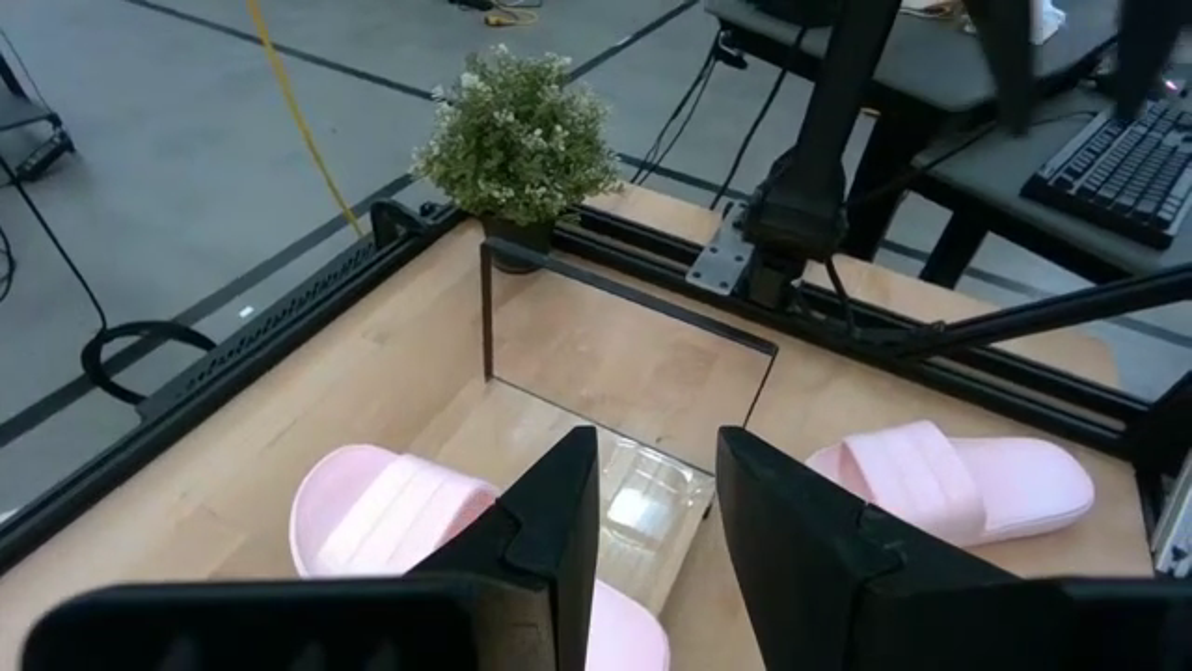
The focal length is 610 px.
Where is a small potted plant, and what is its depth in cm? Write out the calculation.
Location: (522, 129)
Opposite edges: (454, 83), (587, 197)
Span in the image = √((587 - 454)² + (197 - 83)²) = 175 px
Actual span ≈ 15.6 cm
Distance = focal length · actual span / span in the image = 610 · 15.6 / 175 = 54.4 cm
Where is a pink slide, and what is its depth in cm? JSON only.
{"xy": [382, 513], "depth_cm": 34.3}
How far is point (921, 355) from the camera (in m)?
0.581
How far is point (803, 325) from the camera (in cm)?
62.1
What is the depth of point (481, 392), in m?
0.496
